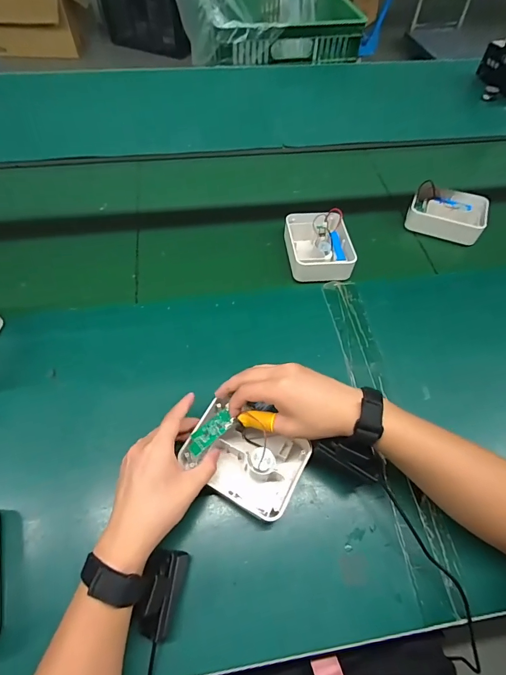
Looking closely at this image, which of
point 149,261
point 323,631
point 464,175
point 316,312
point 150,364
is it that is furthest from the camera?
point 464,175

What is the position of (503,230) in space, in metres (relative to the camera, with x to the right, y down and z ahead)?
(0.433, -0.184, 0.637)

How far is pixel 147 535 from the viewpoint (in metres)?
0.322

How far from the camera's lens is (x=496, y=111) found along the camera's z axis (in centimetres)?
95.9

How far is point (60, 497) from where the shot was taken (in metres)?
0.420

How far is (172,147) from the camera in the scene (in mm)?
845

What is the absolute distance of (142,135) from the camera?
840 mm

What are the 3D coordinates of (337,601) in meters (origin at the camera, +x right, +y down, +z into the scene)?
(0.086, 0.270, 0.361)

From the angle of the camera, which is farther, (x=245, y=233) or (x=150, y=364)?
(x=245, y=233)

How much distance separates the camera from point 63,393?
0.467 metres

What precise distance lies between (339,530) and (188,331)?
319mm

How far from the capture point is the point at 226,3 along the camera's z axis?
141.9 centimetres

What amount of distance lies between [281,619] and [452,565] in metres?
0.190

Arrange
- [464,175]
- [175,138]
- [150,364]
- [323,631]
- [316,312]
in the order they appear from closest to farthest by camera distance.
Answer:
1. [323,631]
2. [150,364]
3. [316,312]
4. [175,138]
5. [464,175]

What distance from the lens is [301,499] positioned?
0.414 m

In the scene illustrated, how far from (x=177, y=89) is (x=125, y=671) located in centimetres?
100.0

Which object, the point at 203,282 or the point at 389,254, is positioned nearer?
the point at 203,282

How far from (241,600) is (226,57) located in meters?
1.283

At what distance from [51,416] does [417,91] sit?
1.238 metres

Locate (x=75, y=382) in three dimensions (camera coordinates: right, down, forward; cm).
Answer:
(-23.7, 6.0, 47.6)

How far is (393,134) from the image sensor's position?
110.4 centimetres

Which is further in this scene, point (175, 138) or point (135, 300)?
point (175, 138)

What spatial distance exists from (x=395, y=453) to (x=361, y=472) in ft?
0.131
